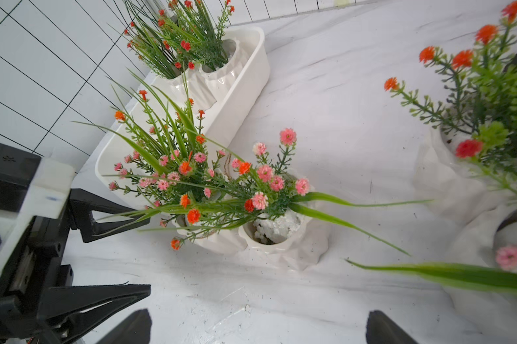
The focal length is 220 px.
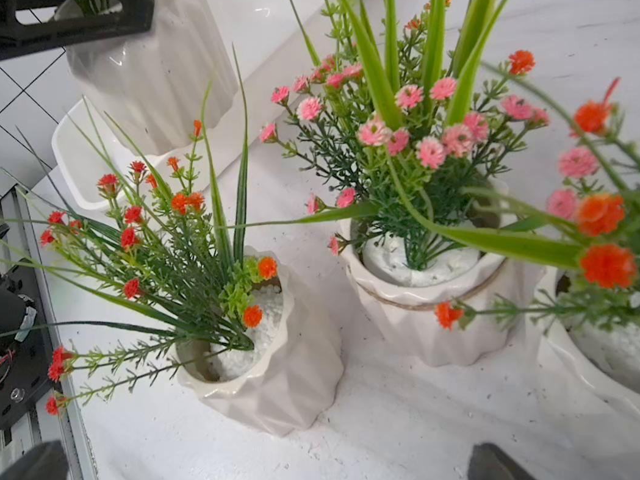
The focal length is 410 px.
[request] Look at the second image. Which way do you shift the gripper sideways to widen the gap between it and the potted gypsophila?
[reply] right
